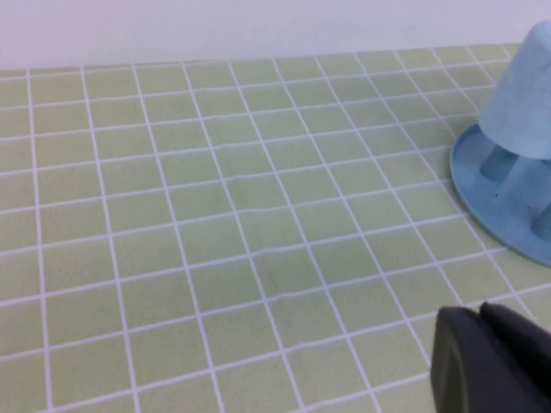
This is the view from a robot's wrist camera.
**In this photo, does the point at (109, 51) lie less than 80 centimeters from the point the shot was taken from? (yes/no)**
yes

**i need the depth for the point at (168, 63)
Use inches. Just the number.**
21.4

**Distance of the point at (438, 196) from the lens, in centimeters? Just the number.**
46.3

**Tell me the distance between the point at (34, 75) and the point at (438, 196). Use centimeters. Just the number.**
39.7

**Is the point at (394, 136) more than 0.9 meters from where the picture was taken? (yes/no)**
no

